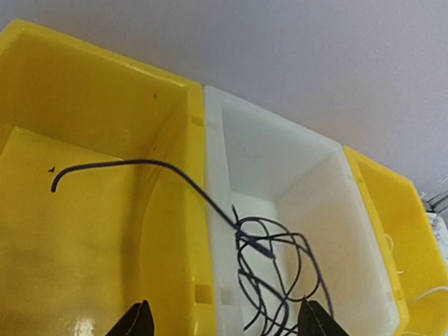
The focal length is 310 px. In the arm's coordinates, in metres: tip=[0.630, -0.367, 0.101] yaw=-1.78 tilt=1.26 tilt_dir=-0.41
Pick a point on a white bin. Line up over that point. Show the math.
White bin: pixel (325, 179)
Going straight down, the gripper lands at: (218, 321)
Gap right in the picture: about 0.097 m
Gap up in the picture: about 0.114 m
Picture right, in the arm's axes = (cos(yaw), sin(yaw)) = (cos(-1.78), sin(-1.78)) = (-0.208, -0.978)
Picture up, in the arm's axes = (-sin(yaw), cos(yaw)) = (0.978, -0.208)
Move = gap right * picture right + gap up * picture up = 0.097 * (-0.208, -0.978) + 0.114 * (0.978, -0.208) = (0.091, -0.119) m
New position = tip + move = (0.630, -0.367) + (0.091, -0.119) = (0.721, -0.486) m
Distance to move = sqrt(0.091^2 + (-0.119)^2) = 0.150 m
Lined up already (within 0.02 m)? 0.150 >= 0.02, so no
